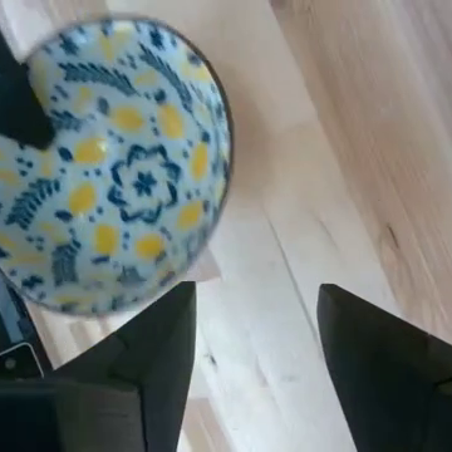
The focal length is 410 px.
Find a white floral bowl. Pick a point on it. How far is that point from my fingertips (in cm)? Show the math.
Where the fingertips would meet: pixel (264, 299), depth ≈ 10.9 cm
White floral bowl: pixel (101, 205), depth ≈ 20.3 cm
Ahead = object depth - fingertip depth = 20.3 - 10.9 = 9.4 cm
Right of the fingertips ≈ -7.2 cm
Down from the fingertips ≈ -3.1 cm
Straight-line distance = √(ahead² + right² + down²) = √(9.4² + (-7.2)² + (-3.1)²) = 12.2 cm
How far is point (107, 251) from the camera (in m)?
0.195
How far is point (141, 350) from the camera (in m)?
0.068
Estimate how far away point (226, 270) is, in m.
0.229
